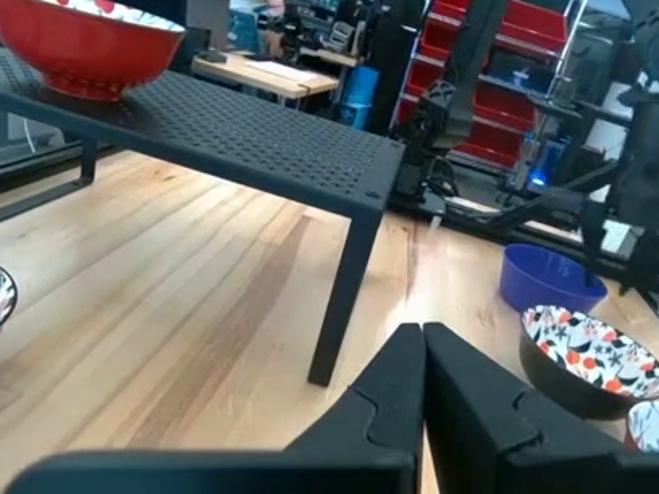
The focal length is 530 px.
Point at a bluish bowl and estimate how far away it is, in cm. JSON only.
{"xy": [528, 284], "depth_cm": 55.4}
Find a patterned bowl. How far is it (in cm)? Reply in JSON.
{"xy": [601, 362], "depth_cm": 43.9}
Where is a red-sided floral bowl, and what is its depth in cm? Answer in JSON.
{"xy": [99, 46], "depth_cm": 30.7}
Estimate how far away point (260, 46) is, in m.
2.81
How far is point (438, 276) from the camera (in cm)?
58.8
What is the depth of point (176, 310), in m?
0.39
